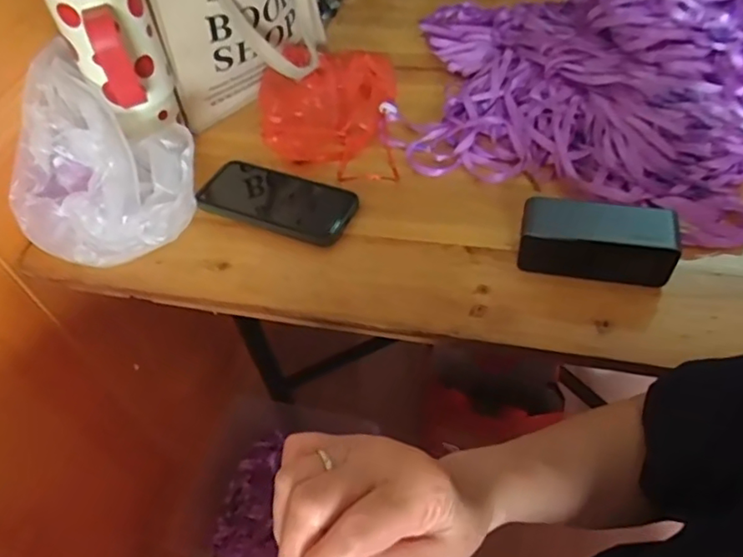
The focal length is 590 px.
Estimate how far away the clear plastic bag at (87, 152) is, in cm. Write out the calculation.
Edge pixels: (63, 38), (65, 260)
Actual size ~ 21.9 cm
Size in the image = sqrt((65 - 63)**2 + (260 - 38)**2) = 222 px
Distance from the camera = focal length * actual size / size in the image = 590 * 21.9 / 222 = 58.2 cm
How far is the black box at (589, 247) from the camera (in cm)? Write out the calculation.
Edge pixels: (520, 233), (680, 250)
Actual size ~ 14.4 cm
Size in the image = sqrt((680 - 520)**2 + (250 - 233)**2) = 161 px
Distance from the camera = focal length * actual size / size in the image = 590 * 14.4 / 161 = 52.8 cm
